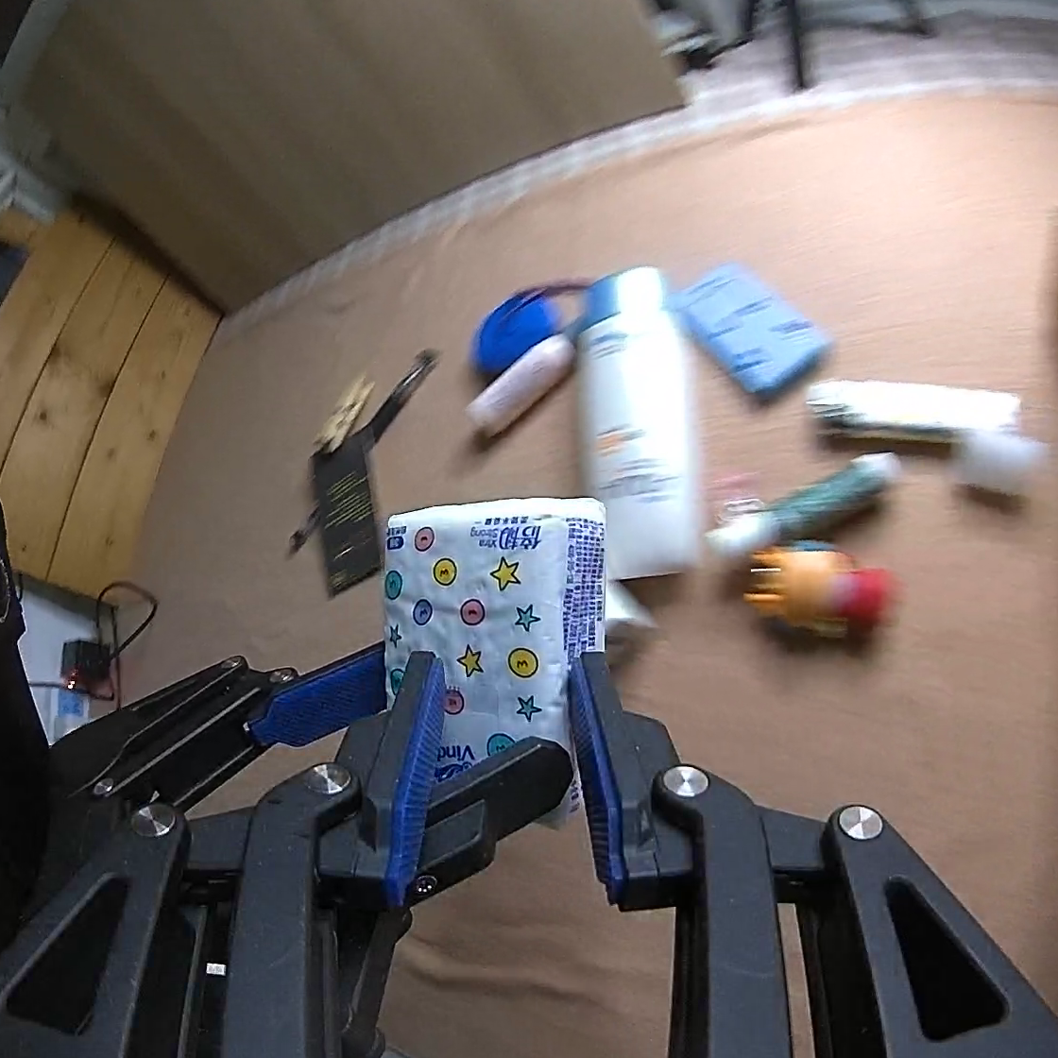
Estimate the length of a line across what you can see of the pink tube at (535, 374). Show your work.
Real size ≈ 6.6 cm
Edges: (472, 428), (572, 343)
Size in the image = √((572 - 472)² + (428 - 343)²) = 131 px
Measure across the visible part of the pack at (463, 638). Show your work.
Real size ≈ 5.7 cm
Edges: (384, 640), (607, 636)
Size in the image = √((607 - 384)² + (640 - 636)²) = 223 px
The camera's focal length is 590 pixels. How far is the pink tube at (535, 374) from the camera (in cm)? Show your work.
Distance from the camera = focal length · real size / size in the image = 590 · 6.6 / 131 = 29.7 cm
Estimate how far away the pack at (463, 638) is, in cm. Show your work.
Distance from the camera = focal length · real size / size in the image = 590 · 5.7 / 223 = 15.1 cm
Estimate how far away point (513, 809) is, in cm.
10.9
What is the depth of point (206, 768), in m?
0.140
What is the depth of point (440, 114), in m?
0.368
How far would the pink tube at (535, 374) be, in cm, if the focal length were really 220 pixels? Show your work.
Distance from the camera = focal length · real size / size in the image = 220 · 6.6 / 131 = 11.1 cm
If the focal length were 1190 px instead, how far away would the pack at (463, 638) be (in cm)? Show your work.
Distance from the camera = focal length · real size / size in the image = 1190 · 5.7 / 223 = 30.4 cm
